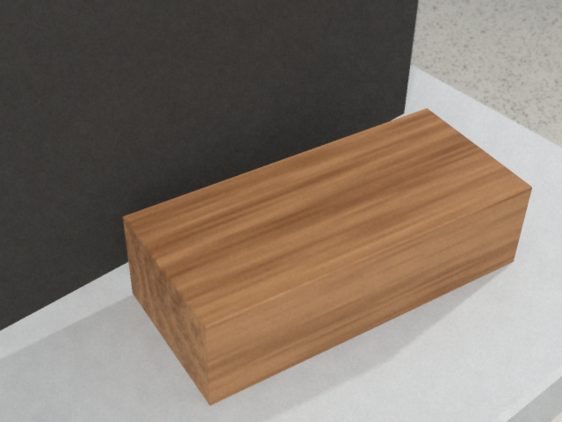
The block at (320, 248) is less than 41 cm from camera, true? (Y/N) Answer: Y
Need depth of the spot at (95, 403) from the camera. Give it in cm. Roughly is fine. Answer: I'd estimate 26 cm.
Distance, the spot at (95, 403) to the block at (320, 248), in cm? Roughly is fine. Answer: Around 8 cm.
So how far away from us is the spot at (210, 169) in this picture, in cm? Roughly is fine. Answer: I'd estimate 32 cm.
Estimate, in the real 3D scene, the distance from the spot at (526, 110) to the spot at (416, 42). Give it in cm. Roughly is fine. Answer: My estimate is 34 cm.
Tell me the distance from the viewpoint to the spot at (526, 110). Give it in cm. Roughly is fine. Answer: That's 186 cm.
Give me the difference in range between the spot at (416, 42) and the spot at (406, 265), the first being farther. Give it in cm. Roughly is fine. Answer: The spot at (416, 42) is farther by 180 cm.
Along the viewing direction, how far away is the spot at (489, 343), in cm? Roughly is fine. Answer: The depth is 29 cm.
